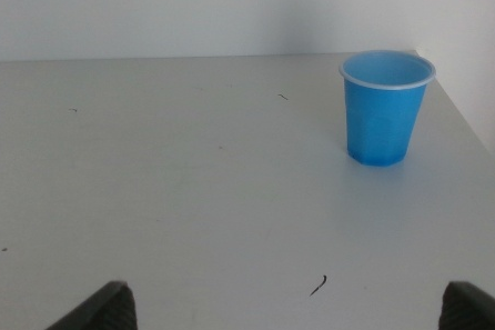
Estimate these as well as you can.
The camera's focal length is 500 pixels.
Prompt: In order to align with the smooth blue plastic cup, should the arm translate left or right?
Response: The smooth blue plastic cup? right.

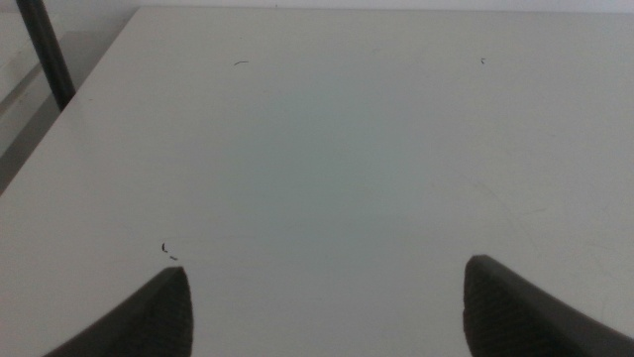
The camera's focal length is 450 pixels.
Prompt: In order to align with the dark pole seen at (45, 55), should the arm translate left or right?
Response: The dark pole seen at (45, 55)? left.

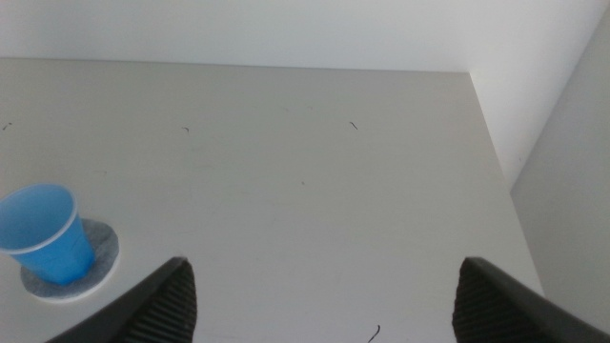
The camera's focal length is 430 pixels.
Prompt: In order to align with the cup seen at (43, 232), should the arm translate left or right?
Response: The cup seen at (43, 232)? left.

